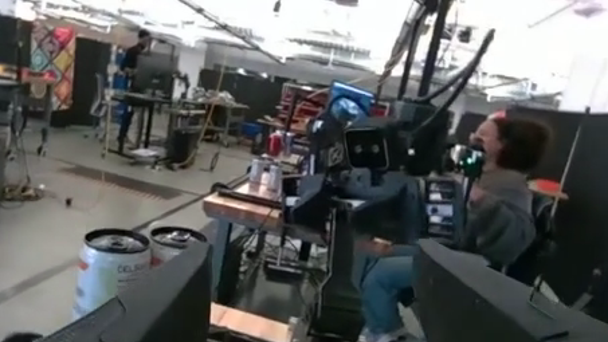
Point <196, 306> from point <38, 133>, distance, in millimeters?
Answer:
About 6593 mm
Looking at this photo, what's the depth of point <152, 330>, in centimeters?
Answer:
About 6.2 cm
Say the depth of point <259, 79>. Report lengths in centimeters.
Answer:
About 543.8 cm
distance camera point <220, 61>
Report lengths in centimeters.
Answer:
About 543.5 cm
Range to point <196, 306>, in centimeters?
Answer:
About 8.3 cm
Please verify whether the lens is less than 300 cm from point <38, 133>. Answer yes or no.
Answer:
No
